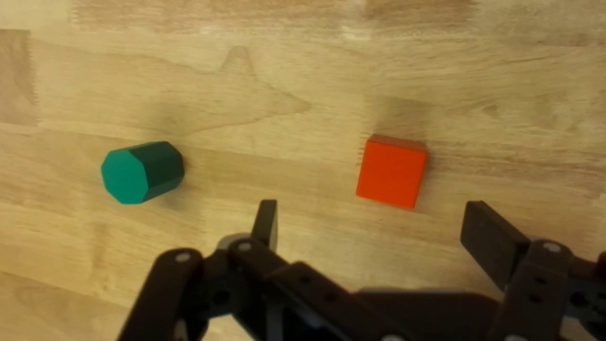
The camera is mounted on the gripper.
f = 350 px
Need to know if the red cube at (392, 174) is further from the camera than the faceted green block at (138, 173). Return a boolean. False
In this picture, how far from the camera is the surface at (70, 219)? 0.307 m.
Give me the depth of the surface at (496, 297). 0.214 m.
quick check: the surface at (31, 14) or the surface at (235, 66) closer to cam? The surface at (235, 66).
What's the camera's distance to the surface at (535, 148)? 0.190 m.
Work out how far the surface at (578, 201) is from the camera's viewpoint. 0.190 m.
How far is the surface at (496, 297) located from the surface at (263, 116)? 0.186 m.
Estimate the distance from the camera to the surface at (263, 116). 0.232 m.
